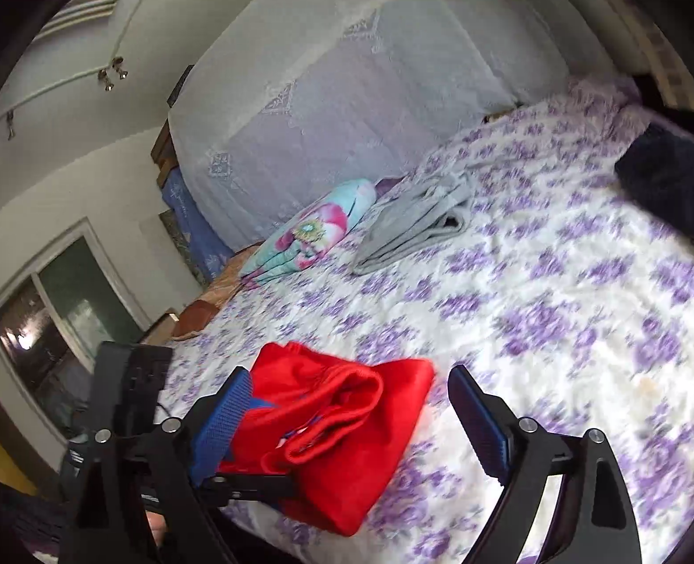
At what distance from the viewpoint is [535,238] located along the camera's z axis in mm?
278

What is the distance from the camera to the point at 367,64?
697 mm

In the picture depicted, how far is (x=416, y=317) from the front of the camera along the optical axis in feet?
0.952

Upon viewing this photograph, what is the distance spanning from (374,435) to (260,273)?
808mm

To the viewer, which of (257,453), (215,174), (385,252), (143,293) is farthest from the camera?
(143,293)

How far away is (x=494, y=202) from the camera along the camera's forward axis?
0.438 metres

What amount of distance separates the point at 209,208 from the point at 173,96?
810mm

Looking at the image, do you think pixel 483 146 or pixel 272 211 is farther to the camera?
pixel 272 211

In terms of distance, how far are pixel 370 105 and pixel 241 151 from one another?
0.625 m

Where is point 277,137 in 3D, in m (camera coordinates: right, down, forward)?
(-0.289, -0.599, 0.986)

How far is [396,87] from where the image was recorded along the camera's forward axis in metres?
0.703

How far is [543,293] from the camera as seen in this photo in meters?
0.203

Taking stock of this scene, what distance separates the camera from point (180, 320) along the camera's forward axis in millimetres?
999

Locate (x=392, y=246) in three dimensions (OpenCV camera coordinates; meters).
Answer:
(0.080, -0.063, 0.470)

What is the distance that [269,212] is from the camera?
123.0cm

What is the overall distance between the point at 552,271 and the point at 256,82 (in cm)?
121.3

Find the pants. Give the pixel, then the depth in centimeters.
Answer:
(340, 428), 16.8 centimeters

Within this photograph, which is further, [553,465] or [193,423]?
[193,423]
